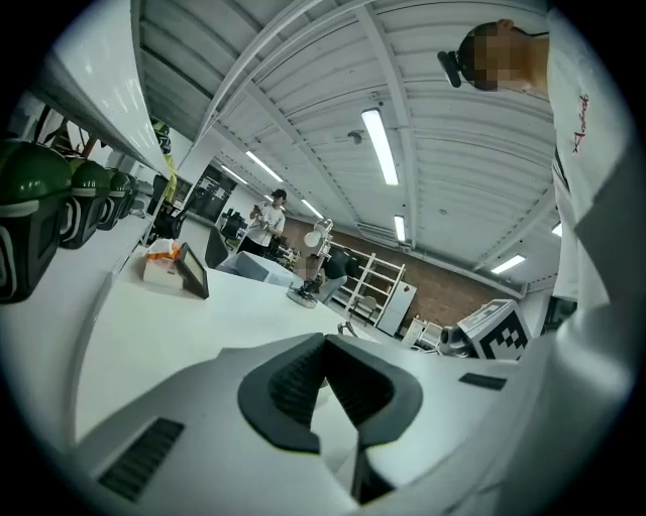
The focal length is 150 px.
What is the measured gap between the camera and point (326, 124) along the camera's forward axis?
1862 millimetres

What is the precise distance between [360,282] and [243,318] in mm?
4231

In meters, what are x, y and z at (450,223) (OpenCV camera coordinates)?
(2.617, -0.676, 2.501)

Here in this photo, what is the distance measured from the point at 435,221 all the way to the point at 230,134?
509.7 centimetres

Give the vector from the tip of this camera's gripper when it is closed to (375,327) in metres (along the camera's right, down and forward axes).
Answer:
(1.472, 1.866, 3.665)

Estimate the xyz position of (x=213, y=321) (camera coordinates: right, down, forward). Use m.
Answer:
(-0.202, 0.123, 0.238)

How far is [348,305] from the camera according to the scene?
13.641 feet

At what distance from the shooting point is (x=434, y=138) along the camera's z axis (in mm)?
1270

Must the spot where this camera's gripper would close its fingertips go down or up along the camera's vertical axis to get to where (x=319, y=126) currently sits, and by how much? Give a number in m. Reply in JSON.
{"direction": "up", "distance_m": 2.094}

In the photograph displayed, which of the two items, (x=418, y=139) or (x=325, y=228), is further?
(x=418, y=139)

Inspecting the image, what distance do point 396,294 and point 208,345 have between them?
4.33 m

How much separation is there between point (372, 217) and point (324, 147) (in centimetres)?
241.2

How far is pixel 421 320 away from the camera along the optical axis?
359.8 centimetres

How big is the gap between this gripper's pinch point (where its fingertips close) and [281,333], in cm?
28.1

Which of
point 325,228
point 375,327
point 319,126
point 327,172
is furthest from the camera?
point 375,327

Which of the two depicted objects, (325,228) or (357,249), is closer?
(325,228)

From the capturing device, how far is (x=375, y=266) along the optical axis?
435.8cm

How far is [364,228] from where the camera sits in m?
4.41

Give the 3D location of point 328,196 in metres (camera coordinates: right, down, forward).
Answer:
(0.205, -1.727, 4.153)

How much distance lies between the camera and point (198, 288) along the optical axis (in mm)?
277

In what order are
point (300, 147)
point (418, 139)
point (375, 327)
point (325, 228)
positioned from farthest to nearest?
point (375, 327) > point (300, 147) > point (418, 139) > point (325, 228)

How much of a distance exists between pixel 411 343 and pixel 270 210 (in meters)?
4.41

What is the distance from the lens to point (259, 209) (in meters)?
2.07

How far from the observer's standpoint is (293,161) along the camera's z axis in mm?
3224

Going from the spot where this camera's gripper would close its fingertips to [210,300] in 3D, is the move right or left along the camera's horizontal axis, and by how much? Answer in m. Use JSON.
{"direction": "left", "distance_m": 0.259}

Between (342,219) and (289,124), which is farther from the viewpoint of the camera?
(342,219)

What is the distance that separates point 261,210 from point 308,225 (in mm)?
2911
